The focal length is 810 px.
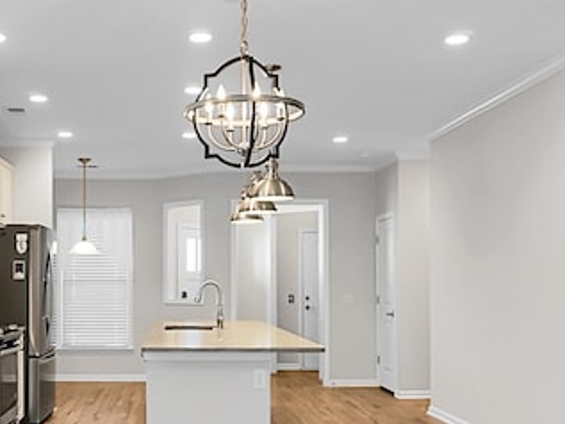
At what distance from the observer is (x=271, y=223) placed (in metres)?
12.1

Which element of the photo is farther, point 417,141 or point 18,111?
point 417,141

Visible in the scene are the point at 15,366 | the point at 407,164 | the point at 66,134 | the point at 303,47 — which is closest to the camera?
the point at 303,47

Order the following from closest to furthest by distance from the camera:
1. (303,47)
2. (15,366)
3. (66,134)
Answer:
(303,47)
(15,366)
(66,134)

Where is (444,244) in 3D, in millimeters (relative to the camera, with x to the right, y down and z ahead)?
(1529, 317, 7823)

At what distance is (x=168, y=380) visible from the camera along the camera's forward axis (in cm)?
496

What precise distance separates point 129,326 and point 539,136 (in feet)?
20.9

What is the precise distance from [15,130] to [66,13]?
352cm

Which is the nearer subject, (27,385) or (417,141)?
(27,385)

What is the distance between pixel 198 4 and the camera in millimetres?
4337

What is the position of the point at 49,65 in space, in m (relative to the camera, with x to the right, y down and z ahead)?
(-1.59, -1.00, 5.40)

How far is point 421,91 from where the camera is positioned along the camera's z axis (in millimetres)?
6442

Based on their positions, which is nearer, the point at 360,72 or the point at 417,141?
the point at 360,72

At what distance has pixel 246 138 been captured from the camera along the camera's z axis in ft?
12.1

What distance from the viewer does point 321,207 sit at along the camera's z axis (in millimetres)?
10383

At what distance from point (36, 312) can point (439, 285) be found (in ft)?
12.6

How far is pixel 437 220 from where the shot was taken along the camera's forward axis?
26.3 feet

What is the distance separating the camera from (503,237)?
21.3 ft

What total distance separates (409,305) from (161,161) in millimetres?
3369

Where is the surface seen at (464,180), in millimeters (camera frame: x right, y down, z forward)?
(1605, -273, 7363)

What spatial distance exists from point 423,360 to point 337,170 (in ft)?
8.63

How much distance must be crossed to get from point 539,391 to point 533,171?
1.56 meters

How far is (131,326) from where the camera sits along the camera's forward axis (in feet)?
34.6
